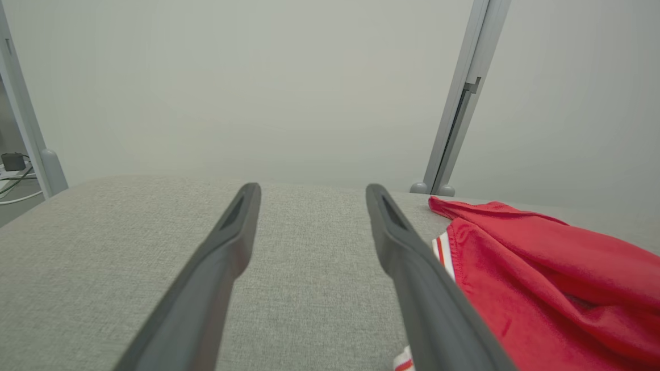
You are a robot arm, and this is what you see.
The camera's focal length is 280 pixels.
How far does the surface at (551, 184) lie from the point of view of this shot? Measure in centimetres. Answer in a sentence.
The surface at (551, 184) appears at a camera distance of 70.1 cm.
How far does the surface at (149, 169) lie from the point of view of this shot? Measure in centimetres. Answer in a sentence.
As far as I can tell, the surface at (149, 169) is 70.3 cm from the camera.
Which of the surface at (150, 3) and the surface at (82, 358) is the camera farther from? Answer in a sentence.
Checking the surface at (150, 3) against the surface at (82, 358), the farther from the camera turns out to be the surface at (150, 3).
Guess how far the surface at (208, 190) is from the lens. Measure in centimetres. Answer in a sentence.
The photo places the surface at (208, 190) at a depth of 37.5 cm.
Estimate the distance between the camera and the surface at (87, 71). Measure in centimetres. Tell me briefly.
The scene depth at the surface at (87, 71) is 57.5 cm.
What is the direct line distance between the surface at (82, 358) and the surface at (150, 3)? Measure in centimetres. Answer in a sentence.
From the surface at (82, 358) to the surface at (150, 3) it is 61.1 cm.
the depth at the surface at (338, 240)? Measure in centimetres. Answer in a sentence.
Measured from the camera, the surface at (338, 240) is 29.2 cm away.
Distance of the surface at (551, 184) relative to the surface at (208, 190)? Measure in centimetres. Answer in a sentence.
The actual distance between the surface at (208, 190) and the surface at (551, 184) is close to 78.9 cm.
